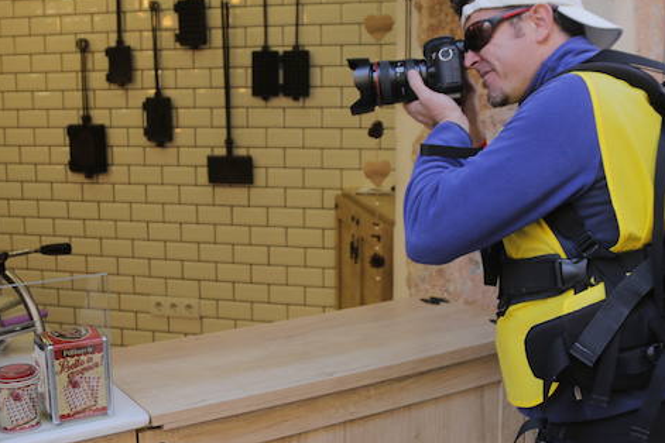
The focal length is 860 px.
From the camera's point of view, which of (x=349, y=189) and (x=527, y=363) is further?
(x=349, y=189)

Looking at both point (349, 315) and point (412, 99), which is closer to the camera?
point (412, 99)

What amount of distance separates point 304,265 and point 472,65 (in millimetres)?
2681

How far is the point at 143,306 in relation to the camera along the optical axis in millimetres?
4723

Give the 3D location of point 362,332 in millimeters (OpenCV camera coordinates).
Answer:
(76, 287, 2236)

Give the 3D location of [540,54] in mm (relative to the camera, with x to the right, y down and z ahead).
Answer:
(413, -333, 1730)

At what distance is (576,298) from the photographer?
160 cm

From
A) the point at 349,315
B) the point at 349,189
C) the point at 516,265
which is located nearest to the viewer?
the point at 516,265

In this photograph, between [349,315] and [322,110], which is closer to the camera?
[349,315]

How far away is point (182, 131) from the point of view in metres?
4.48

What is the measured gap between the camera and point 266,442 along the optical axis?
1858 mm

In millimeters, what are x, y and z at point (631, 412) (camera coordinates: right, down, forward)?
(577, 369, 1678)

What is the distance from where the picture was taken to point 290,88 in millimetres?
4252

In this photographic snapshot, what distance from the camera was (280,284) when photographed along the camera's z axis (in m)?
4.44

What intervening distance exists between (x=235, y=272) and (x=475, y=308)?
88.9 inches

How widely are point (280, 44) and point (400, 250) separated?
1.92m

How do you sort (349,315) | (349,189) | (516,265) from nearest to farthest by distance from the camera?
(516,265)
(349,315)
(349,189)

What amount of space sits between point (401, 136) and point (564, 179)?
106cm

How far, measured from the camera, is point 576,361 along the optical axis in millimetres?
1632

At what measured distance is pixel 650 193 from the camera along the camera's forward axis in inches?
62.4

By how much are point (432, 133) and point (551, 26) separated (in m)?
0.32

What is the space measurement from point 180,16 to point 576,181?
3175mm

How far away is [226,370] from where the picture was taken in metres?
1.94
